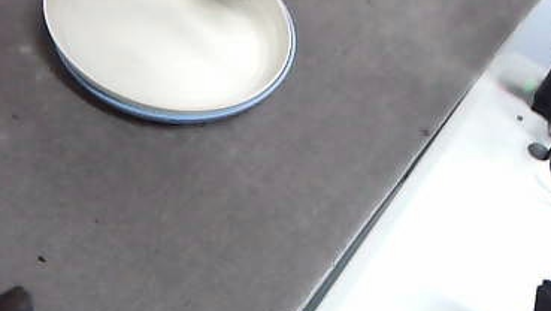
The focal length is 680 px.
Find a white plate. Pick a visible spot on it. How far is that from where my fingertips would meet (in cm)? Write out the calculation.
Where the fingertips would meet: pixel (291, 302), depth: about 12.3 cm
White plate: pixel (163, 21), depth: about 59.0 cm
Forward = object depth - fingertip depth = 59.0 - 12.3 = 46.7 cm
Right of the fingertips: about -10.8 cm
Down from the fingertips: about -13.2 cm
Straight-line distance = sqrt(forward^2 + right^2 + down^2) = sqrt(46.7^2 + (-10.8)^2 + (-13.2)^2) = 49.7 cm
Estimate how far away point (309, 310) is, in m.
0.468
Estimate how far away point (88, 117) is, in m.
0.523
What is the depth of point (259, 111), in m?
0.562
